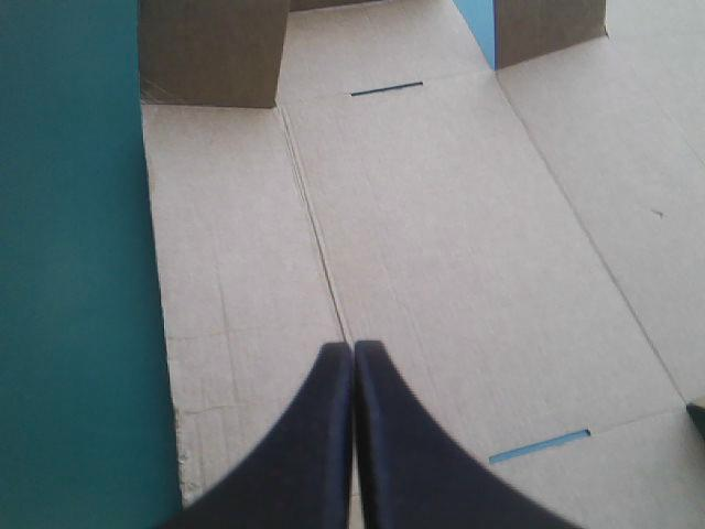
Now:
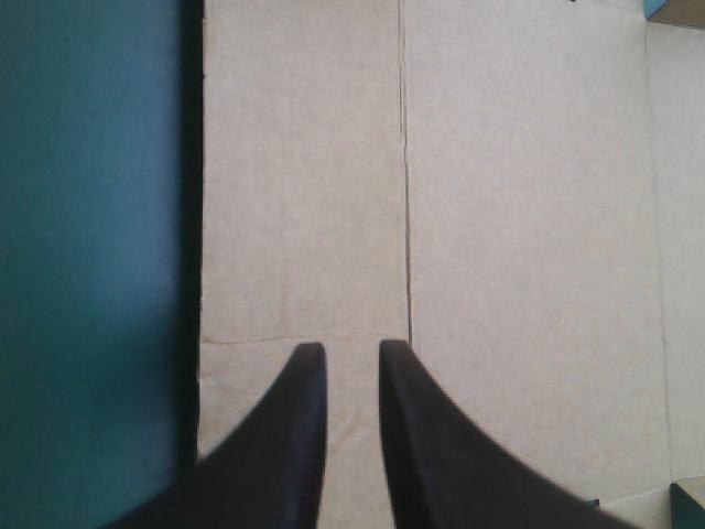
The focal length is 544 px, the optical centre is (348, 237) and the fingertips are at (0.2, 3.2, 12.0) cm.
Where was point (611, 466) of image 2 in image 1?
[592, 397]
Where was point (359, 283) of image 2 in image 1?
[284, 293]
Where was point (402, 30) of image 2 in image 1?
[290, 147]
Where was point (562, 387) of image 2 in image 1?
[503, 336]
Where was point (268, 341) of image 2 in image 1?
[215, 335]
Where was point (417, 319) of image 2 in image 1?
[343, 310]
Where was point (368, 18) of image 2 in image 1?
[262, 148]
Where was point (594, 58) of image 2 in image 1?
[452, 109]
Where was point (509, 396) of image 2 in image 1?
[446, 351]
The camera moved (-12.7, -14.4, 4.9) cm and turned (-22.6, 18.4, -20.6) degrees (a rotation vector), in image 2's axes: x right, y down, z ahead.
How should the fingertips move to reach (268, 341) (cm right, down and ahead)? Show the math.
In image 1: (215, 335)
Lens distortion: small
Corrected for the turn = (215, 335) rotated by (22.6, -18.4, 20.6) degrees = (11, 19)
Shift in y = 19 - 341 = -322 px
Pixels from centre = 19 - 237 = -218 px
Depth = (focal length · move down - pixels from centre · move ahead) / shift = (544 · (-14.4) - (-218) · 4.9) / (-322) = (-7833.6 - (-1068.2)) / (-322) = -6765.4 / (-322) = 21.0 cm
Right of the camera = (x - centre x) · depth / focal length = (268 - 348) · 21.0 / 544 = -3.1 cm
Down from the camera = (y - centre y) · depth / focal length = (341 - 237) · 21.0 / 544 = 4.0 cm
Offset = (right, down, depth) - fingertips = (-3.1, 4.0, 21.0) - (0.2, 3.2, 12.0) = (-3.3, 0.8, 9.0) cm
Would closing now pinch that exact spot? no
